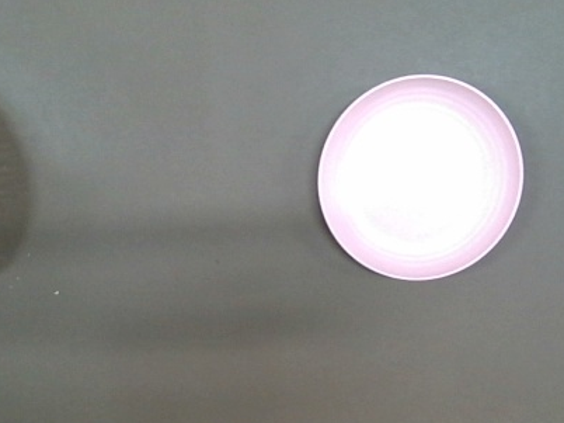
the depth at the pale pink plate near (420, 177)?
53.8 centimetres
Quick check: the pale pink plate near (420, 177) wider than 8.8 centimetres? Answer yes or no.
Yes
